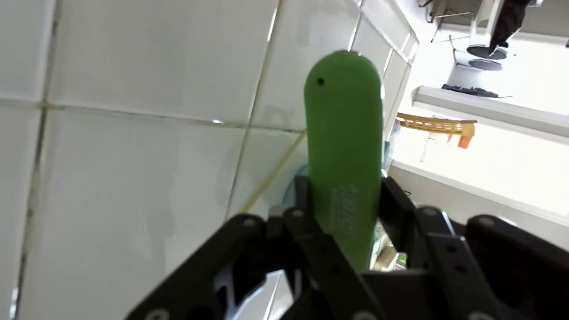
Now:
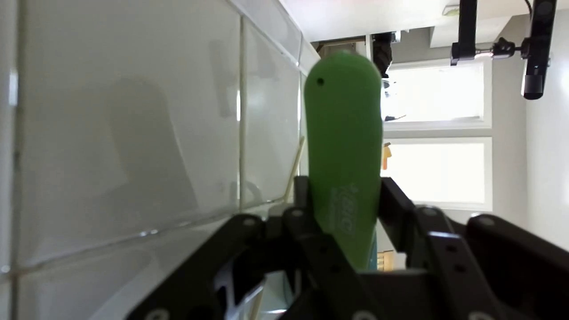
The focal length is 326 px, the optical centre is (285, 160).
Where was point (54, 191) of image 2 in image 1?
[80, 58]
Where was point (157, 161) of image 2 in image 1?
[173, 59]
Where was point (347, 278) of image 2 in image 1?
on the gripper
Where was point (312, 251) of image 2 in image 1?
on the gripper
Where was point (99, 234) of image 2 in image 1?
[112, 101]
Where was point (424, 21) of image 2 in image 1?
out of view
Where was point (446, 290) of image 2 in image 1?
on the gripper
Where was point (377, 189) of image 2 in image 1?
on the gripper
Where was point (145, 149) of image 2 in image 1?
[163, 46]
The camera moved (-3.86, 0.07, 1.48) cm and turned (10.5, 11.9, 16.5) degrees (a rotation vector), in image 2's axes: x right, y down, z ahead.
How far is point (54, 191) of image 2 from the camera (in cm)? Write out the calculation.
Match in image 1: (80, 58)
Lens distortion: small
Without the rotation = (80, 58) rotated by (-10.5, -11.9, -16.5) degrees = (-39, 189)
Parallax in x = -39 − 54 = -93 px
Pixels from centre = -39 − 285 = -324 px
Depth = (focal length × move right − pixels from centre × move ahead) ÷ parallax = (326 × (-3.86) − (-324) × 1.48) ÷ (-93) = (-1258.36 − (-479.52)) ÷ (-93) = -778.84 ÷ (-93) = 8.4 cm
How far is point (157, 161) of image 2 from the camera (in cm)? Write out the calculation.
Match in image 1: (173, 59)
Lens distortion: small
Without the rotation = (173, 59) rotated by (-10.5, -11.9, -16.5) degrees = (78, 162)
Parallax in x = 78 − 157 = -79 px
Pixels from centre = 78 − 285 = -207 px
Depth = (focal length × move right − pixels from centre × move ahead) ÷ parallax = (326 × (-3.86) − (-207) × 1.48) ÷ (-79) = (-1258.36 − (-306.36)) ÷ (-79) = -952 ÷ (-79) = 12.1 cm
